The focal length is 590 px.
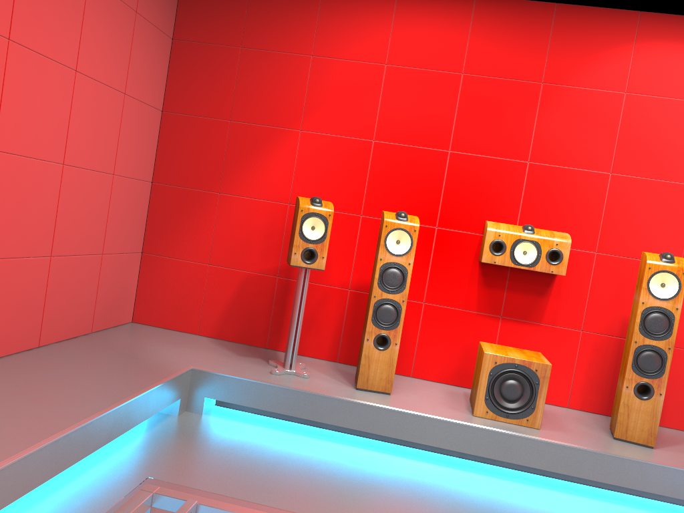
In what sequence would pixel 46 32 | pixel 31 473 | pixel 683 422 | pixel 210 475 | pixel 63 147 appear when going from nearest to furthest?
pixel 31 473 → pixel 210 475 → pixel 46 32 → pixel 63 147 → pixel 683 422

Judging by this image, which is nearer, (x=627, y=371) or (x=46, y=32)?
(x=46, y=32)

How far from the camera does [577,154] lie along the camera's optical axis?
371 cm

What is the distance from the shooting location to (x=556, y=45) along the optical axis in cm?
371

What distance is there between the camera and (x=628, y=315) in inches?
145

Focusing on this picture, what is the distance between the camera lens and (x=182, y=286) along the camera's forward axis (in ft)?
13.6

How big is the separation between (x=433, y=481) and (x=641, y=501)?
1.13 m

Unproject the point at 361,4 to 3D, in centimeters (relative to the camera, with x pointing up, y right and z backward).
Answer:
(166, 13, -389)

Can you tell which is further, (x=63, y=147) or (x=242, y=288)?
(x=242, y=288)

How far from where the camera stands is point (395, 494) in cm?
269

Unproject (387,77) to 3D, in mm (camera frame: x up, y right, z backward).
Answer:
(1174, 299, -3877)

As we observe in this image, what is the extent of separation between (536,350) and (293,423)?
5.25 ft

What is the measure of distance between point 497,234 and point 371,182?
897 millimetres

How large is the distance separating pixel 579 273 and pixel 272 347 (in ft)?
6.74

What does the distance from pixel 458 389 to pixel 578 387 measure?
75 cm

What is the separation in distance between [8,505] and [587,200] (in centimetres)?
337

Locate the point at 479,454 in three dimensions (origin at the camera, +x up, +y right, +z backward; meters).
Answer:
(-1.03, 0.71, -3.07)

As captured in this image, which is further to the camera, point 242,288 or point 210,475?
point 242,288

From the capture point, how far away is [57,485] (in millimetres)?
2288

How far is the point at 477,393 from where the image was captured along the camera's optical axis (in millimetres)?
3240

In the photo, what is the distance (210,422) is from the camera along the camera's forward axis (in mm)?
3213

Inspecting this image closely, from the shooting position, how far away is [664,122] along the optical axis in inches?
143

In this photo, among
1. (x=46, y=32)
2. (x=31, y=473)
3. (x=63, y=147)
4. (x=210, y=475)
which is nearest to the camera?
(x=31, y=473)
